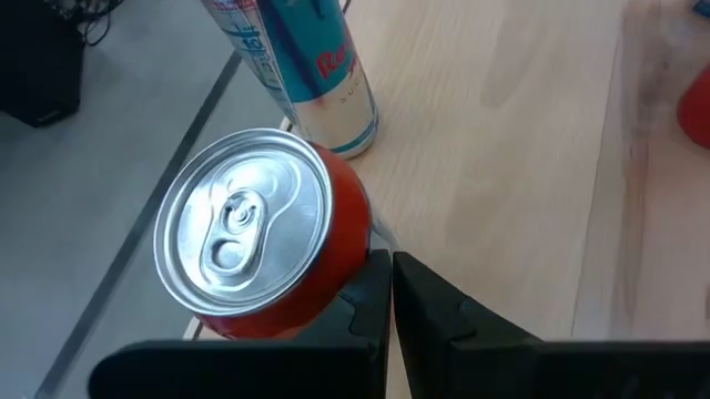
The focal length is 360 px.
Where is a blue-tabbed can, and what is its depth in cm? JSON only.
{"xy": [290, 33], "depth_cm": 14.8}
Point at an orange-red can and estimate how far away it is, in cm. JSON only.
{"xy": [264, 222], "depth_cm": 9.8}
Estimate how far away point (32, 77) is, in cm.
167.2
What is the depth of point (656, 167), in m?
0.232
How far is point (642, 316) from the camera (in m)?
0.204
